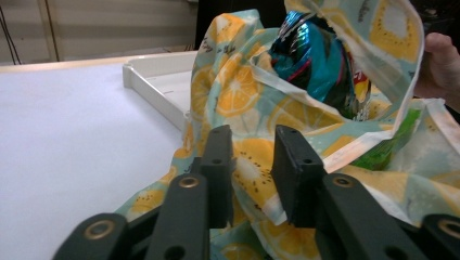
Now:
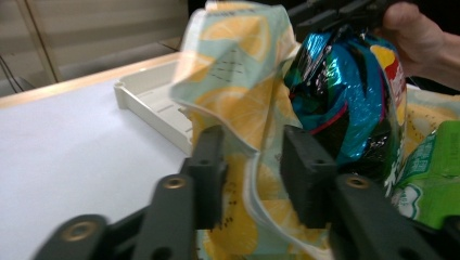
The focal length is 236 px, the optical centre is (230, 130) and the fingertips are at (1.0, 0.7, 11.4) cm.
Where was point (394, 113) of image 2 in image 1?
[351, 85]
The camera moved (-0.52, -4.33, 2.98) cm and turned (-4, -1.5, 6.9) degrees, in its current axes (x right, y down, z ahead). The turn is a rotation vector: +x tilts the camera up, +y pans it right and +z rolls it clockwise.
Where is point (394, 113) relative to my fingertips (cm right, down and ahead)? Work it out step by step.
Same point in image 1: (351, 85)
Lens distortion: small
Without the rotation = (351, 85) rotated by (4, 1.5, -6.9) degrees = (354, 52)
Shift in y = 52 − 113 = -61 px
Pixels from centre = 52 − 130 = -78 px
Depth = (focal length × move down − pixels from centre × move ahead) ÷ shift = (236 × (-4.33) − (-78) × 2.98) ÷ (-61) = (-1021.88 − (-232.44)) ÷ (-61) = -789.44 ÷ (-61) = 12.9 cm
Right of the camera = (x − centre x) × depth ÷ focal length = (394 − 230) × 12.9 ÷ 236 = 9.0 cm
Down from the camera = (y − centre y) × depth ÷ focal length = (113 − 130) × 12.9 ÷ 236 = -0.9 cm
Offset = (right, down, depth) − fingertips = (9.0, -0.9, 12.9) − (1.0, 0.7, 11.4) = (8.0, -1.6, 1.5) cm
Is that point where the fingertips would close? no
